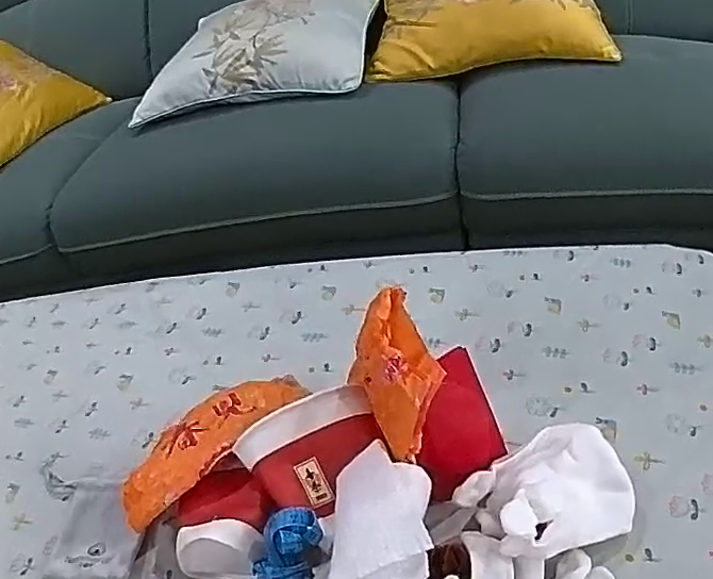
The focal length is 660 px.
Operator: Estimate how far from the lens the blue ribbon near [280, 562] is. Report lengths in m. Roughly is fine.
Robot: 0.34 metres or so.
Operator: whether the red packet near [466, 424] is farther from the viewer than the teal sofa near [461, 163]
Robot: No.
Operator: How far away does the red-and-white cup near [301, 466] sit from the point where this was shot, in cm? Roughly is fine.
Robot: I'd estimate 37 centimetres.
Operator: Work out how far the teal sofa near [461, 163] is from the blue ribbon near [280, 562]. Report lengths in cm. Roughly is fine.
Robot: 73 centimetres
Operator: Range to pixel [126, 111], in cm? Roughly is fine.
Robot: 136 centimetres, roughly.
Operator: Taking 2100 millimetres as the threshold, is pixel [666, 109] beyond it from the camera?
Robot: No.
